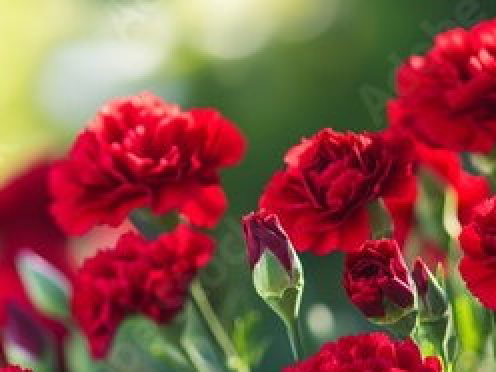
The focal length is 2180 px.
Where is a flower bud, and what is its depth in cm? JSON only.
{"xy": [273, 263], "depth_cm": 66.9}
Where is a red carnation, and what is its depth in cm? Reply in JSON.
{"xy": [491, 87], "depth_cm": 68.8}
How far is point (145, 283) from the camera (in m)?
0.712
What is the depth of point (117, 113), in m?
0.718
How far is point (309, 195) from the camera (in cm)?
66.2
